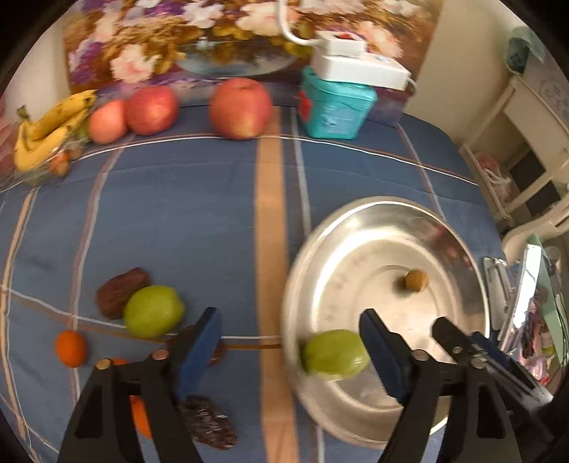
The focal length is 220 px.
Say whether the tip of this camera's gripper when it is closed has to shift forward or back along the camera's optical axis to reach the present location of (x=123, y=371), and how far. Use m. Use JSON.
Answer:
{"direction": "back", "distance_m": 0.072}

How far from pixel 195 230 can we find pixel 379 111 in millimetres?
321

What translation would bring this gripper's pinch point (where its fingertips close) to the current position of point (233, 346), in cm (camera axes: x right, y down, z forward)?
(-4.1, 3.8, 2.1)

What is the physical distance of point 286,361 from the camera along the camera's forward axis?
0.416ft

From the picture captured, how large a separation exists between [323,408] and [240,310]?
9.6 centimetres

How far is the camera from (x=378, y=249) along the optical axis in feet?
0.65

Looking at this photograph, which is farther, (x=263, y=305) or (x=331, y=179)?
(x=331, y=179)

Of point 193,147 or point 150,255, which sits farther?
point 193,147

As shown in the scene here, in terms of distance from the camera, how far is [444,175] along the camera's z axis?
278 millimetres

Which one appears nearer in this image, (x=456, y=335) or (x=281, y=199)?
(x=456, y=335)

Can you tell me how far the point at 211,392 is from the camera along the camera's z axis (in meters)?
0.13

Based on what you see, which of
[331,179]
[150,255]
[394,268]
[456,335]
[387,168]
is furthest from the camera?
[387,168]

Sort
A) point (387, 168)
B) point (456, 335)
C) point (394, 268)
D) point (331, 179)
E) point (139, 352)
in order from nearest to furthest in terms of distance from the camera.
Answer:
1. point (456, 335)
2. point (139, 352)
3. point (394, 268)
4. point (331, 179)
5. point (387, 168)

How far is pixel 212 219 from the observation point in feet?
0.60

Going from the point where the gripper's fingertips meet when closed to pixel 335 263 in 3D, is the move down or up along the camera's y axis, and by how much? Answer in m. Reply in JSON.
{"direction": "up", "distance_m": 0.023}

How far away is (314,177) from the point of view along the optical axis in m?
0.21

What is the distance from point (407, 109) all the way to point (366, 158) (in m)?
0.24

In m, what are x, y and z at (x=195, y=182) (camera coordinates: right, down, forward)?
(-0.091, -0.066, 0.194)

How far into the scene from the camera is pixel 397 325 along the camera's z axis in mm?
176

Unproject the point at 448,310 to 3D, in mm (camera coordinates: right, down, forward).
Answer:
(177, 66, 186)

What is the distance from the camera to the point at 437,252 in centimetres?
20.1

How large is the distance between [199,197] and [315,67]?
0.19 meters

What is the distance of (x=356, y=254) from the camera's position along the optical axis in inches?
7.57

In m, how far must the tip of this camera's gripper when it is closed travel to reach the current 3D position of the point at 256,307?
0.04

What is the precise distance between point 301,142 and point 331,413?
270 mm

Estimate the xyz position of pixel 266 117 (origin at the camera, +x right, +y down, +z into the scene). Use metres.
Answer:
(-0.024, -0.148, 0.212)

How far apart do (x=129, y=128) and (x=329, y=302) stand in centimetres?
33.9
